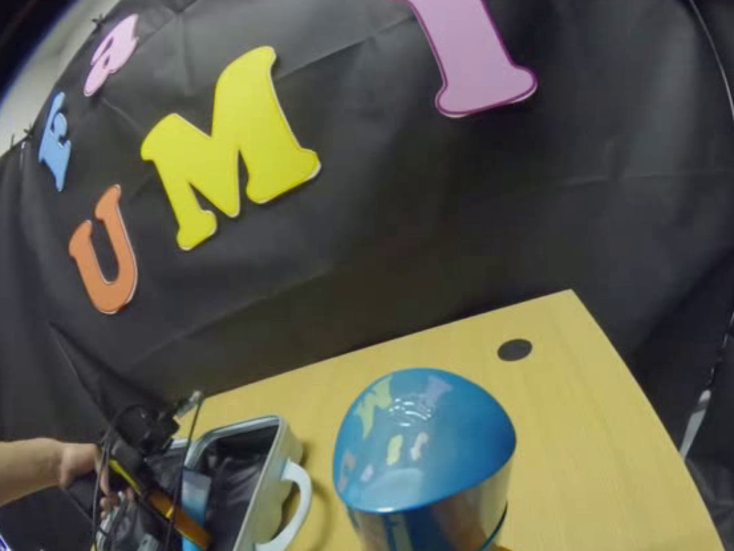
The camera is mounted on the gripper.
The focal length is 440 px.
1. Give the depth of the point at column 182, row 187 relative to the camera. Give it in millimeters. Reply in plain English.
The range from the camera to the point at column 182, row 187 is 780 millimeters.
2. Of the point at column 320, row 77 and the point at column 637, row 320, is the latter farther from the camera? Return a boolean.
True
3. Tell me the distance from the viewpoint to the point at column 197, row 117. Give it in millimeters. Reply in plain English.
The depth of the point at column 197, row 117 is 726 millimeters.
4. Quick one: depth of the point at column 616, row 368? Give it in millimeters. Reply in plain English.
Measured from the camera, the point at column 616, row 368 is 523 millimeters away.
